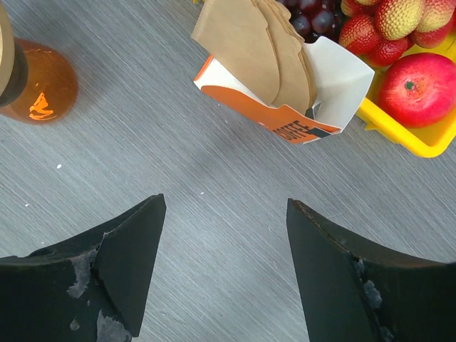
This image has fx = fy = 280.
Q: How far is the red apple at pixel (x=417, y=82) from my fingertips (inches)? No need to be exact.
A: 10in.
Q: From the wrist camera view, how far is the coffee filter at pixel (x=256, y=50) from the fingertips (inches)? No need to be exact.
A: 6in.
